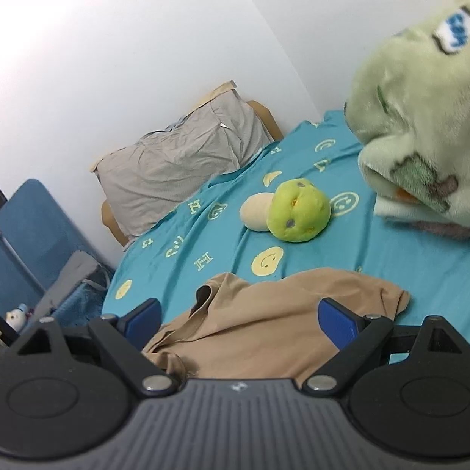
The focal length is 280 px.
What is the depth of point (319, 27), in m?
0.828
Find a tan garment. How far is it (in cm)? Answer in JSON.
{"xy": [243, 329], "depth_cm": 36.9}
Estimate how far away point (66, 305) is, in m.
0.927
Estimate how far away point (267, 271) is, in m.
0.466
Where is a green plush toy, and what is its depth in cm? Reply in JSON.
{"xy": [295, 212], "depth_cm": 46.4}
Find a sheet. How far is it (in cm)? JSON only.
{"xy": [462, 281], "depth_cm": 26.1}
